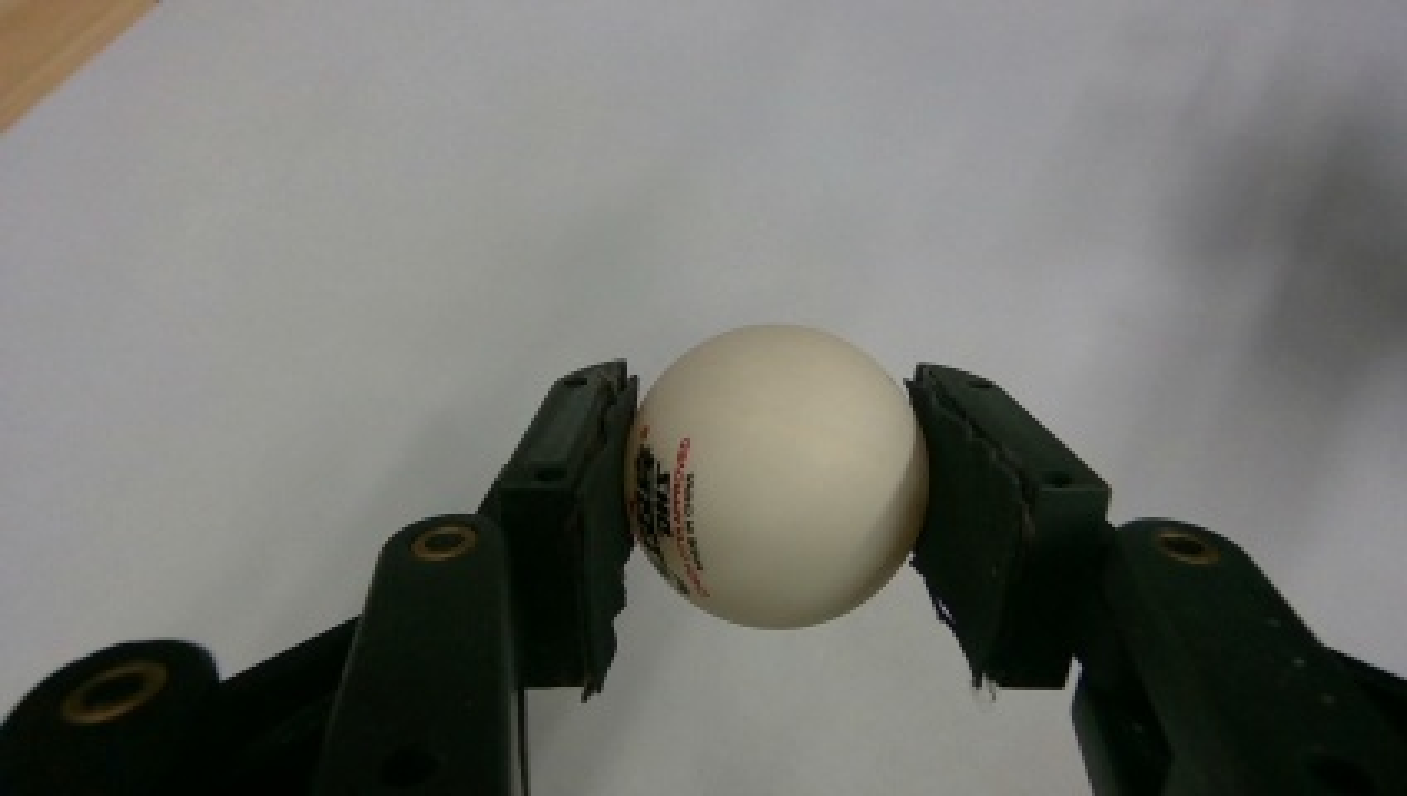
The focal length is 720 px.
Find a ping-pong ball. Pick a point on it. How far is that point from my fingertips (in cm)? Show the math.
Where the fingertips would meet: at (765, 446), depth ≈ 11.4 cm
Ping-pong ball: at (774, 452), depth ≈ 7.3 cm
Ahead = object depth − fingertip depth = 7.3 − 11.4 = -4.1 cm
Right of the fingertips ≈ -0.2 cm
Down from the fingertips ≈ -0.2 cm
Distance = √(ahead² + right² + down²) = √((-4.1)² + (-0.2)² + (-0.2)²) = 4.1 cm
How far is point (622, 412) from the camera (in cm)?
8.7
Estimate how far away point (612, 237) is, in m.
0.239
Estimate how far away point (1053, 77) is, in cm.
27.1
